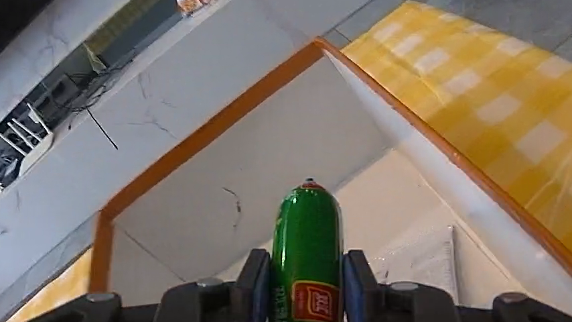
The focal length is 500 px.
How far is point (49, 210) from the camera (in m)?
1.682
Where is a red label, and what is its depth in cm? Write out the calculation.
Location: (314, 298)
Edge pixels: (292, 299), (337, 304)
Size in pixels = sqrt((337 - 292)^2 + (304 - 299)^2) = 45 px
True size: about 1.1 cm
Distance = focal length * true size / size in pixels = 500 * 1.1 / 45 = 12.2 cm
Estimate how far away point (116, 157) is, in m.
1.670
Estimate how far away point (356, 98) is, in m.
0.363
